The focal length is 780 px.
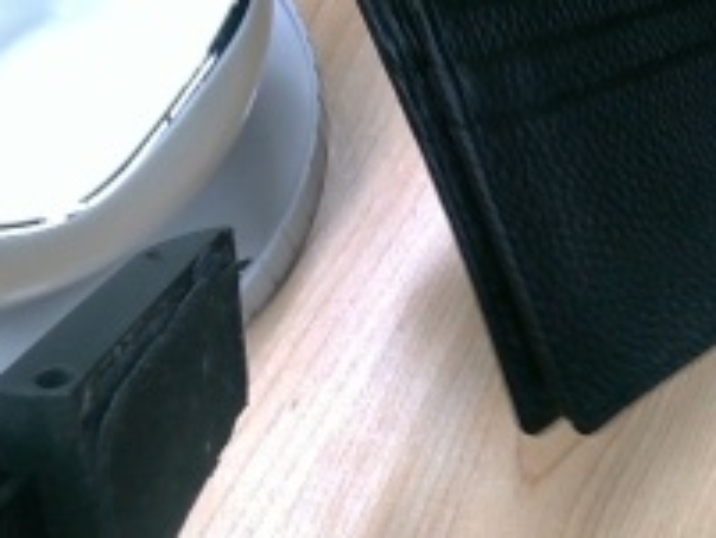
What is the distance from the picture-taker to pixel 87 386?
70 mm

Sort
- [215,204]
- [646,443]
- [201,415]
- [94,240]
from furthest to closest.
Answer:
[215,204] → [646,443] → [94,240] → [201,415]

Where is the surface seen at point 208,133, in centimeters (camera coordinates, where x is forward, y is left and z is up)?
(15.7, 2.9, 2.7)

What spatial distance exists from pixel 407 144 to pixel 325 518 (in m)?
0.102

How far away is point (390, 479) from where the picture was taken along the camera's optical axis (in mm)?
187

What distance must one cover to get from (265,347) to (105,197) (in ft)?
0.228

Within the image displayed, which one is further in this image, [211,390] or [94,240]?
[94,240]

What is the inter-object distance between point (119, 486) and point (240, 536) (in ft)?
0.393

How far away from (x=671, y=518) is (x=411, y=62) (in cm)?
12.3

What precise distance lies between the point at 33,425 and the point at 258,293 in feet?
0.437

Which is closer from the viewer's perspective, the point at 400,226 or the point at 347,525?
the point at 347,525

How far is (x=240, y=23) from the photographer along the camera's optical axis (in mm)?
153

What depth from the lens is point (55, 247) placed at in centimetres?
14.7

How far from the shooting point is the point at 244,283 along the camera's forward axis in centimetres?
19.4

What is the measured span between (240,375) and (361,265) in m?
0.109

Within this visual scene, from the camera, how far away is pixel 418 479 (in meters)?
0.186

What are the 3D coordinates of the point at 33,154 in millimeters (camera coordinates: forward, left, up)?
(210, 83, 30)

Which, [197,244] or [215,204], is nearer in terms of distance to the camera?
[197,244]

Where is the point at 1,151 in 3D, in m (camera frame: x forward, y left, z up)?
(0.211, 0.091, 0.031)

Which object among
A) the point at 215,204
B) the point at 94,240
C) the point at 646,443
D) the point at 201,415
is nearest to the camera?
the point at 201,415

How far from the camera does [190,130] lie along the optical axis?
0.496 feet

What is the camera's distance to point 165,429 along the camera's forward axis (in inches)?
3.23

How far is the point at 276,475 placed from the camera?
190 millimetres
